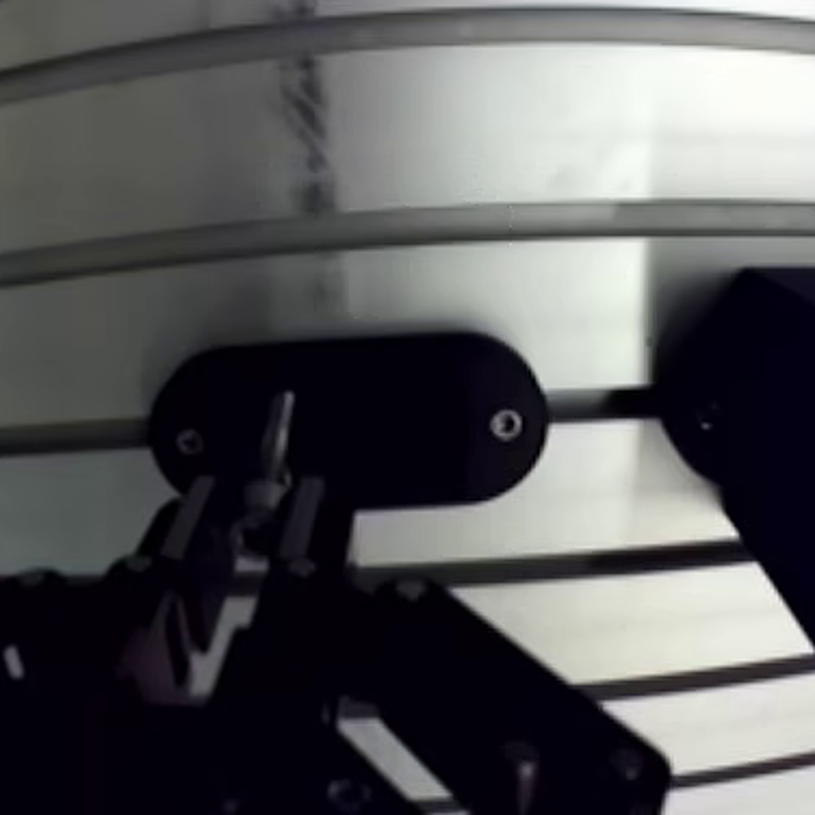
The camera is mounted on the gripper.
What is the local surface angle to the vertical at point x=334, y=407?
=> 72 degrees.
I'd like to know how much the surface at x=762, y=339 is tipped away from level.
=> 86 degrees.
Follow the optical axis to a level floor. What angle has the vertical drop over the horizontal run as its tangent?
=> 70 degrees.
